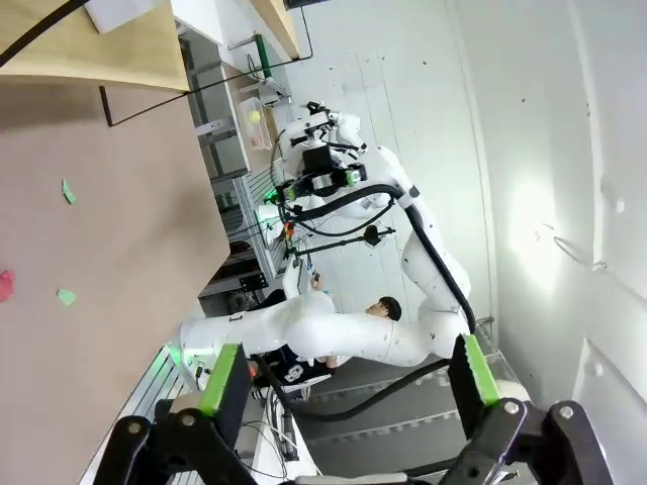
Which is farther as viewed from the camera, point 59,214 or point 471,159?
point 471,159

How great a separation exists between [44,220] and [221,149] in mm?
2354

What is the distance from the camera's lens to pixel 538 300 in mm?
2651

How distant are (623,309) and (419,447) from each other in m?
1.92

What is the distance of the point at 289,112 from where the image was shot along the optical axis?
290.5 centimetres

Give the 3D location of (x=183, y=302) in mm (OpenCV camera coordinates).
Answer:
(-278, 108, 685)

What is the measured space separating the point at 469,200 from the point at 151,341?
9.906 feet

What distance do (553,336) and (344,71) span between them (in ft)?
9.01

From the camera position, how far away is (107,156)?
1.676ft

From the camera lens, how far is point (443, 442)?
104.08 inches

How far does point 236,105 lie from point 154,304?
1.44m

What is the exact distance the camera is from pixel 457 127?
285.4cm

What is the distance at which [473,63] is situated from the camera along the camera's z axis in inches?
100.64

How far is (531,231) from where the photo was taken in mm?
2553

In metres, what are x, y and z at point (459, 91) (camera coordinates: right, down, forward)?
(1.138, -1.316, 2.744)

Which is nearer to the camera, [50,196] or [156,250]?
[50,196]

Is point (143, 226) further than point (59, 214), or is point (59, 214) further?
point (143, 226)

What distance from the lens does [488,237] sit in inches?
124.76

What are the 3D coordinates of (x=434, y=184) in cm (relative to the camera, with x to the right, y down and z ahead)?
(95.0, -54.9, 303.1)

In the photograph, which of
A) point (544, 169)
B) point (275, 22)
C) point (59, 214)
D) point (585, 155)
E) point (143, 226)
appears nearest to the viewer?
point (275, 22)

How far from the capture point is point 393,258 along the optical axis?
11.286 ft

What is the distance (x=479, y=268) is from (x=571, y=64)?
2.12m

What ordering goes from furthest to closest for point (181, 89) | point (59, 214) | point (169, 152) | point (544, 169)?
point (544, 169) > point (169, 152) > point (181, 89) > point (59, 214)
